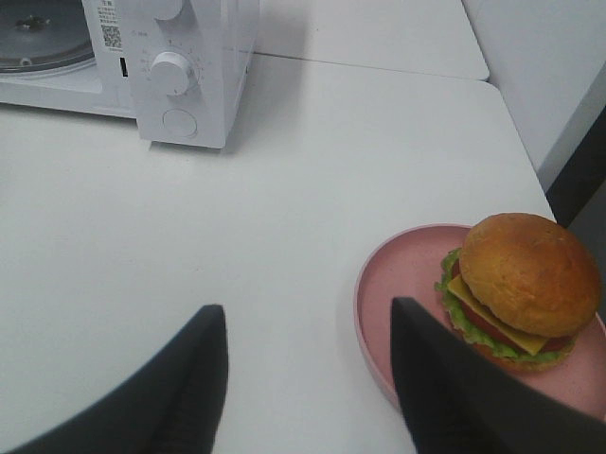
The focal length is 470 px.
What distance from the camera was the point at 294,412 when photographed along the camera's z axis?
1.136 ft

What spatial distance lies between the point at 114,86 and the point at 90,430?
48.9cm

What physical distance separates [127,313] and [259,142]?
0.830 feet

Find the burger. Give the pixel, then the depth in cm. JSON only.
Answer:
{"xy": [516, 285], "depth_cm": 34.4}

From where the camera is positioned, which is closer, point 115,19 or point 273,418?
point 273,418

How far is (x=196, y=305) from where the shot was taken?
40.0 centimetres

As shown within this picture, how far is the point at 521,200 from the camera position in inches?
20.84

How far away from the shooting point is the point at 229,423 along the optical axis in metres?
0.337

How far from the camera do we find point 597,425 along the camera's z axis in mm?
65

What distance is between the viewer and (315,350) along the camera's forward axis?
38.1 cm

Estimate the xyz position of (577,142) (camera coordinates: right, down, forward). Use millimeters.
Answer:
(307, -76, 537)

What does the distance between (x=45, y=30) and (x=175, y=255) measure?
35.4cm

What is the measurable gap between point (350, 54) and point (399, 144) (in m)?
0.215

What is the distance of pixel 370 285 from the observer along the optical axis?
41.2cm

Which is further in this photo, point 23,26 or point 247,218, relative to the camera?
point 23,26

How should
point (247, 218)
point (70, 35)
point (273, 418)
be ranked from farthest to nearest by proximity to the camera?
point (70, 35) → point (247, 218) → point (273, 418)

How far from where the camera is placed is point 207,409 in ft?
0.322

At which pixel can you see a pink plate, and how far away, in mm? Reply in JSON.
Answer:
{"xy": [398, 290], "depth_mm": 419}

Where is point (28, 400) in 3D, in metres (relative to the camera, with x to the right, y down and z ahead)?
(-0.192, 0.134, 0.335)
